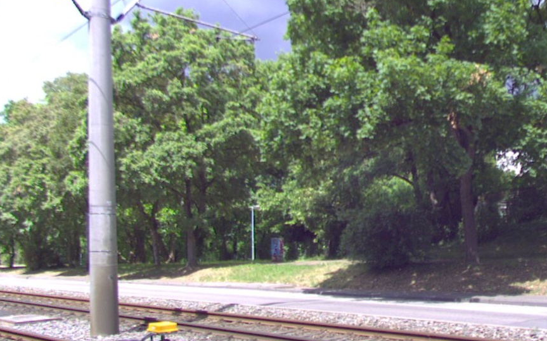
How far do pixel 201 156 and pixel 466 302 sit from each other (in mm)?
17158

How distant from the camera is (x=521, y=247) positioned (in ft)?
84.1

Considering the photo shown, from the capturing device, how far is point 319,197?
1424 inches

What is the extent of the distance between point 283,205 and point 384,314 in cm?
3480

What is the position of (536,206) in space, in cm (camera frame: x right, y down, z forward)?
(1327, 166, 3037)

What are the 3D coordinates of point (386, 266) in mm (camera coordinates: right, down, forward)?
(3997, 3300, 21980)

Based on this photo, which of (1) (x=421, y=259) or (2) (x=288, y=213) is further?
(2) (x=288, y=213)

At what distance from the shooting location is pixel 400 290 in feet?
65.9

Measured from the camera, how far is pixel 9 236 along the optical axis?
45.5 meters

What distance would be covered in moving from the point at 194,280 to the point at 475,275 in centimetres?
1535

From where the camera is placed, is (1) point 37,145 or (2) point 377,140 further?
(1) point 37,145

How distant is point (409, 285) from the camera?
800 inches

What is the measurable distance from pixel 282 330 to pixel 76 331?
4.01m

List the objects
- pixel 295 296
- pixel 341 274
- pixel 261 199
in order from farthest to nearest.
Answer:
pixel 261 199, pixel 341 274, pixel 295 296

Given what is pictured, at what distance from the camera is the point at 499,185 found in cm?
3437

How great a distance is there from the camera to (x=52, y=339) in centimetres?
1085

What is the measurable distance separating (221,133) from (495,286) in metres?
16.8

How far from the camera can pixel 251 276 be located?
2840 cm

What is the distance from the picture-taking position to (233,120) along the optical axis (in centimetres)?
3166

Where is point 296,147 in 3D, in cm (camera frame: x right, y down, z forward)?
(70, -63, 1829)

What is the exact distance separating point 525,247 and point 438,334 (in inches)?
691

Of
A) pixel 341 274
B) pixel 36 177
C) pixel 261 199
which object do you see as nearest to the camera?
pixel 341 274

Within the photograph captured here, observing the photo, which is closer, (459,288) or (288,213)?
(459,288)
